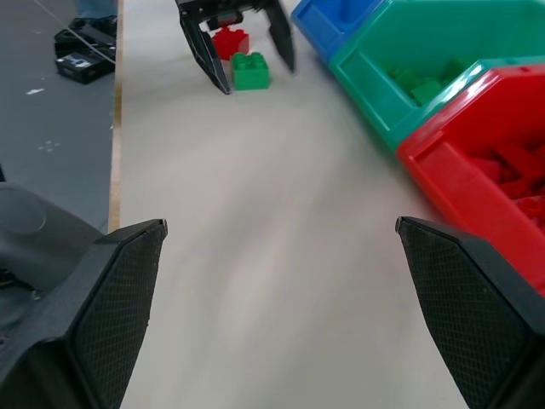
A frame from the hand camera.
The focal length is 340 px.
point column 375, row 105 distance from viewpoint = 239 millimetres
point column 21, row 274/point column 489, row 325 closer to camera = Point column 489, row 325
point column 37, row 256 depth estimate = 342 millimetres
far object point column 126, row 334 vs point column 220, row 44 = Point column 220, row 44
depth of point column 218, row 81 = 292 millimetres
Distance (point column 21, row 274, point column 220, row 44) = 298 millimetres
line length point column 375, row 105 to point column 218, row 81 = 135 millimetres
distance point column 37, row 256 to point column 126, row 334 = 341 millimetres
